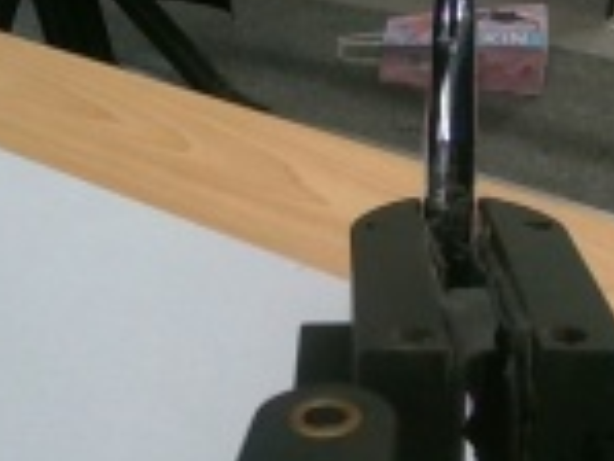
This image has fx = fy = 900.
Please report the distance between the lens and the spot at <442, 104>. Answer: Around 4.8 inches.
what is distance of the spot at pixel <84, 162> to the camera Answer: Around 18.1 inches.
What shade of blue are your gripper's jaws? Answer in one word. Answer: Black
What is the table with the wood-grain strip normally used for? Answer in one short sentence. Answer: It is used for putting things on, such as while working or eating.
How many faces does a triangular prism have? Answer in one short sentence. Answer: A triangular prism has five faces.
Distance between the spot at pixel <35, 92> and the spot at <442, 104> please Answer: Around 16.8 inches.
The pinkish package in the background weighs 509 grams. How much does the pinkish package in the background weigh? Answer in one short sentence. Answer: It weighs 509 grams.
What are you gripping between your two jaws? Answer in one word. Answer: Rod
